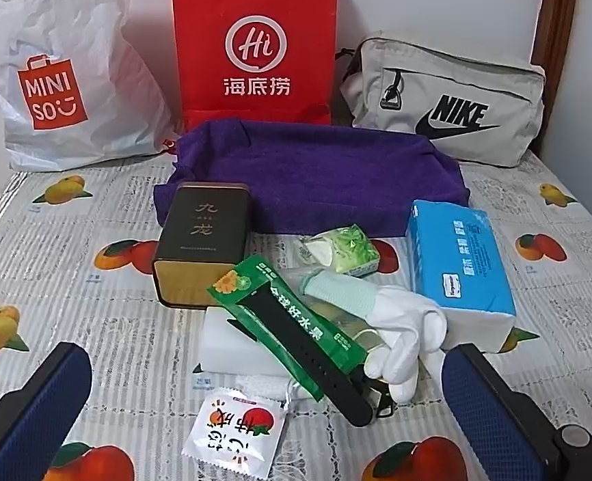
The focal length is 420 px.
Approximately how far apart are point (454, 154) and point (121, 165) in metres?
0.51

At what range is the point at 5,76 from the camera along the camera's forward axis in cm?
42.9

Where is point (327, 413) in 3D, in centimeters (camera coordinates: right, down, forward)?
(2.5, 13.3, 30.4)

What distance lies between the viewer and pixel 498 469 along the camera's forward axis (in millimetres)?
75

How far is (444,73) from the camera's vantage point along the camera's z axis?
581 millimetres

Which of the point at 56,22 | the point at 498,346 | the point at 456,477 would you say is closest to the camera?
the point at 456,477

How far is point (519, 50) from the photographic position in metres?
0.72

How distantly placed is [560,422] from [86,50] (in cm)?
63.4

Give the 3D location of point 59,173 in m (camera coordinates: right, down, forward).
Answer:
(-0.341, -0.095, 0.532)

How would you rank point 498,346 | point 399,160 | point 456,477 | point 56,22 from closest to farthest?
point 456,477 < point 498,346 < point 56,22 < point 399,160

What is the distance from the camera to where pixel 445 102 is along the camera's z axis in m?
0.59

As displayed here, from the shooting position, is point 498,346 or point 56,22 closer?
point 498,346

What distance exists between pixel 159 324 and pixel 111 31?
350 mm

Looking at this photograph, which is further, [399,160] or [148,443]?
[399,160]

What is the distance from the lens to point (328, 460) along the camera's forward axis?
10.79 inches

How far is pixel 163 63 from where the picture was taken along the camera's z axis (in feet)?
2.08

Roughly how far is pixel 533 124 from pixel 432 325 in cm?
52.3

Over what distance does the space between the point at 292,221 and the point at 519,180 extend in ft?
1.32

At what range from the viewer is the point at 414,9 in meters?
0.65

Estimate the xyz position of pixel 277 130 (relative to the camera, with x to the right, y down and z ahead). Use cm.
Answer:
(-2.7, -16.2, 60.3)

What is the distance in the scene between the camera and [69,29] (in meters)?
0.40

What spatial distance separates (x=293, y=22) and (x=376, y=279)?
0.36m

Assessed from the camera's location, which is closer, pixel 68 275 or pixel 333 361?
pixel 333 361
